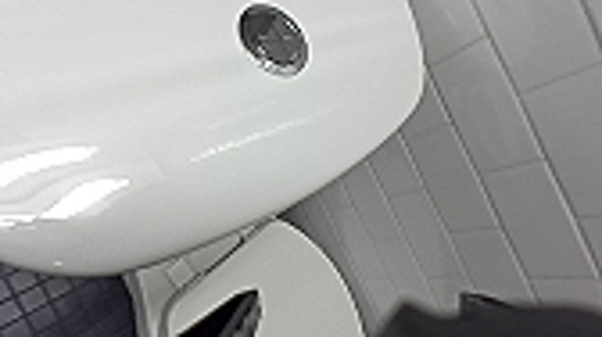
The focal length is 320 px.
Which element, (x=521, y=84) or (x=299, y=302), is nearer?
(x=521, y=84)

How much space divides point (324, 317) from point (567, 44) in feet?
1.813

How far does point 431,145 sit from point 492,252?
171mm

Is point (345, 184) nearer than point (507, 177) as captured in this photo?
No

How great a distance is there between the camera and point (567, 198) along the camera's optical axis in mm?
359

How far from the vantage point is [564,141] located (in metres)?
0.344

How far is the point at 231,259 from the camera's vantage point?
1.820ft

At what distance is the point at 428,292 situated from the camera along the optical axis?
0.552m

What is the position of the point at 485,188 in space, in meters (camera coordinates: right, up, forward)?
(0.248, -0.014, 0.421)

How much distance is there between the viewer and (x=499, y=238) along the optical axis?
1.409 feet

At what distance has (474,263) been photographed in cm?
47.0

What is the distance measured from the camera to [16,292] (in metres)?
0.750

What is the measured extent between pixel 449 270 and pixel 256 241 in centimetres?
32.7

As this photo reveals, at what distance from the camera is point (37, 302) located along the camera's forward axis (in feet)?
2.512

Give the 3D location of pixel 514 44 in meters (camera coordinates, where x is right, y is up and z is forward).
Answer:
(0.238, 0.145, 0.348)

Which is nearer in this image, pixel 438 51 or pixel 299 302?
pixel 438 51

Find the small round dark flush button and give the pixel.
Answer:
[274, 37]

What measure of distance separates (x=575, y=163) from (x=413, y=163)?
187 mm
